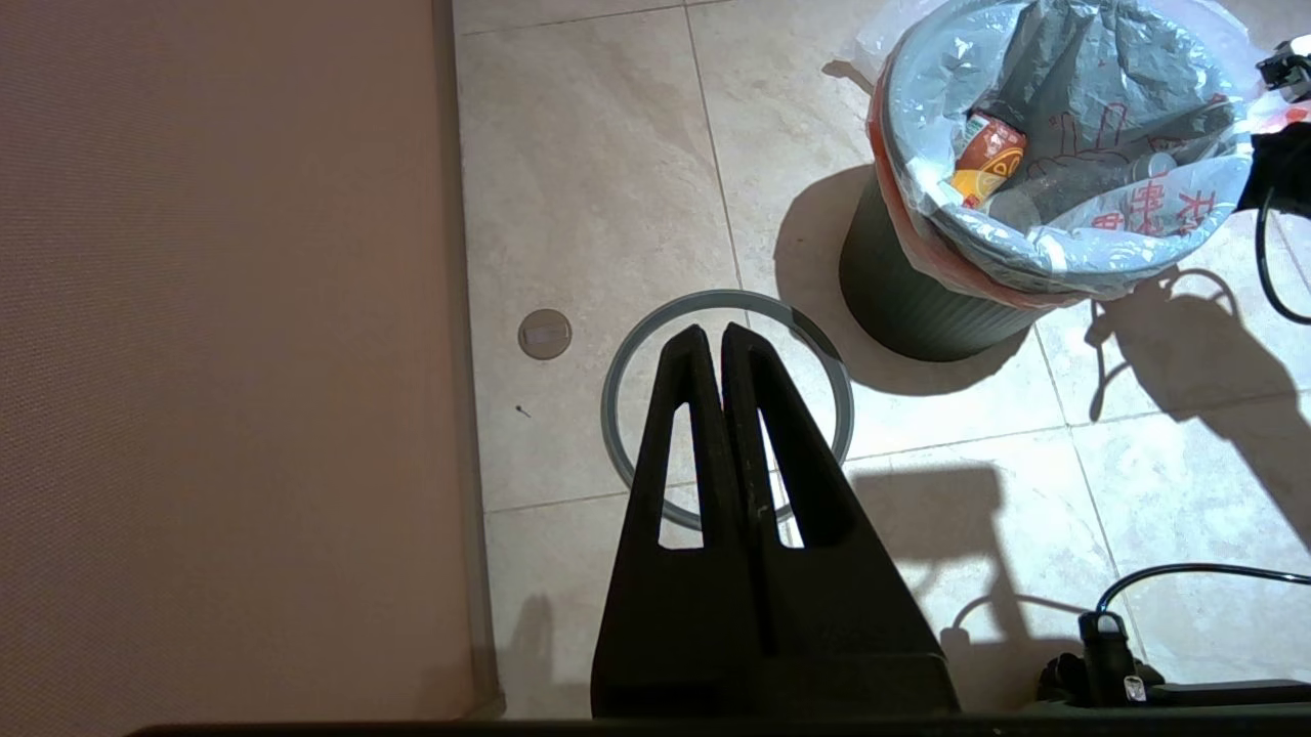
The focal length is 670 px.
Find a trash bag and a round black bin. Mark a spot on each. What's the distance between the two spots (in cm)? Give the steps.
Trash bag: pixel (1117, 78), depth ≈ 51.8 cm
Round black bin: pixel (935, 323), depth ≈ 60.7 cm
Offset in the image plane ≈ 21.7 cm
Depth offset = 60.7 − 51.8 = 8.9 cm
Straight-line distance = √(offset in the image plane² + depth offset²) = √(21.7² + 8.9²) = 23.5 cm
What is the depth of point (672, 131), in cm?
80.3
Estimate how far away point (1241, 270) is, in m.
0.710
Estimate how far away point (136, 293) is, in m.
0.272
